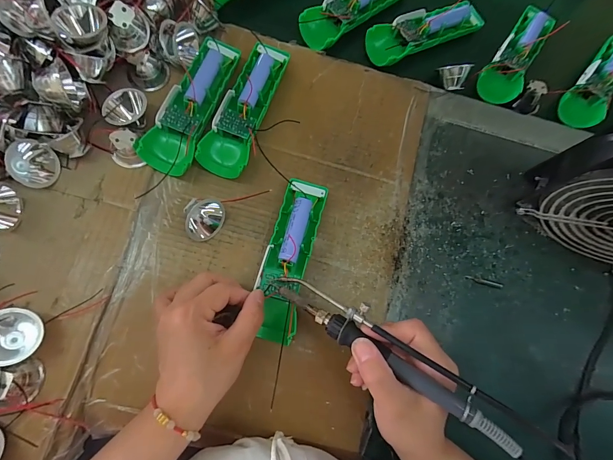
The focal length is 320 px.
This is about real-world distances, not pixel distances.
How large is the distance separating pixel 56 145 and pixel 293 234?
0.238 m

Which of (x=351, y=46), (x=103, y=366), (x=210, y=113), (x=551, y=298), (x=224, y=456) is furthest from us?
(x=351, y=46)

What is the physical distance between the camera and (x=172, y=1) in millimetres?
325

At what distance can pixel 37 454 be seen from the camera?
0.241 meters

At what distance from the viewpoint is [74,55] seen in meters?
0.277

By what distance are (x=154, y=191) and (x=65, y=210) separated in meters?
0.082

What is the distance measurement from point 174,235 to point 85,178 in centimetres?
10.3

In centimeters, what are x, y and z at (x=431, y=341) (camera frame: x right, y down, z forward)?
(9.5, 8.5, 24.8)

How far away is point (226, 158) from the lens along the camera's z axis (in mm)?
330

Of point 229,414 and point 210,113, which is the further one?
point 210,113

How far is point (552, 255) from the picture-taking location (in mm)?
364

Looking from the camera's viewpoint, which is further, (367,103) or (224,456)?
(367,103)

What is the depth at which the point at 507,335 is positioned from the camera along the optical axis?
34.9cm

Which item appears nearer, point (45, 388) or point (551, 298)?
point (45, 388)

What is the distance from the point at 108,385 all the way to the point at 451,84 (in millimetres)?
468

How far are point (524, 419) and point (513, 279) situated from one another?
0.137 meters

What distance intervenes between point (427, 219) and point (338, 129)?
14.0cm

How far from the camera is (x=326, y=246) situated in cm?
33.7

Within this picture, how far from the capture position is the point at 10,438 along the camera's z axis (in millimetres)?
235

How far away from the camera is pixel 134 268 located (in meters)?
0.300

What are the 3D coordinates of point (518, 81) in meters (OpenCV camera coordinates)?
(0.234, -0.165, 0.376)

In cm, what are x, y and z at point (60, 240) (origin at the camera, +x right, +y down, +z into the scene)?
(-23.1, 0.9, 28.8)

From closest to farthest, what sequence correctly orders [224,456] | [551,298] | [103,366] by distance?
[224,456] → [103,366] → [551,298]
